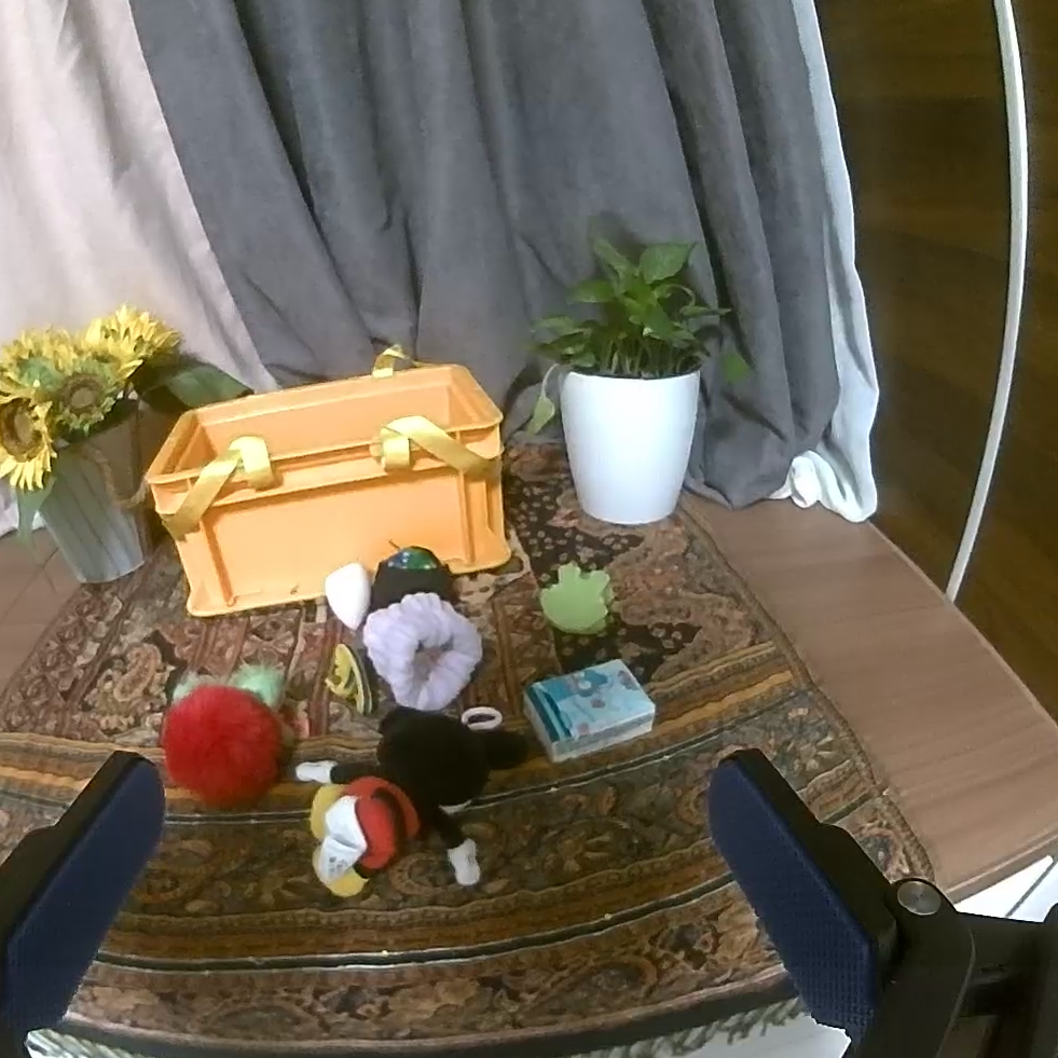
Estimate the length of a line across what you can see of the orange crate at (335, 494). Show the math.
Real span: about 28.2 cm
Edges: (161, 519), (502, 458)
Span in pixels = sqrt((502 - 161)^2 + (519 - 458)^2) = 346 px
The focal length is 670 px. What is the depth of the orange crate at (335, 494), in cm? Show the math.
Distance = focal length * real span / span in pixels = 670 * 28.2 / 346 = 54.6 cm
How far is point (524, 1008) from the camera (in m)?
0.266
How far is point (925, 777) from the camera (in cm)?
33.2
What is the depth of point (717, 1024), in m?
0.240
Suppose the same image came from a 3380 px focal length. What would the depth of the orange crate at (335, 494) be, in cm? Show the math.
Distance = focal length * real span / span in pixels = 3380 * 28.2 / 346 = 275.5 cm
